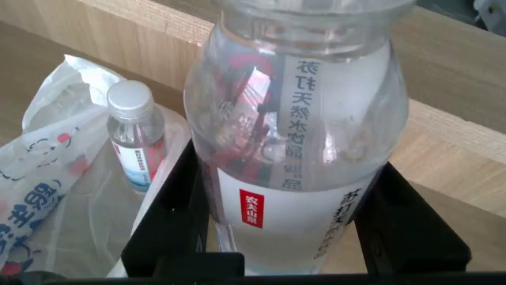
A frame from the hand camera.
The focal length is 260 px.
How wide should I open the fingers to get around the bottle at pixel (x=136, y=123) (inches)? Something like 2in.
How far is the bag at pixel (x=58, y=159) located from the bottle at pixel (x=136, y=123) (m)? approx 0.17m
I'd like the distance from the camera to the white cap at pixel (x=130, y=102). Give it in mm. I'd estimate 250mm.
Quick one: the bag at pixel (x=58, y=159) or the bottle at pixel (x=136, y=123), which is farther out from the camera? The more distant is the bag.
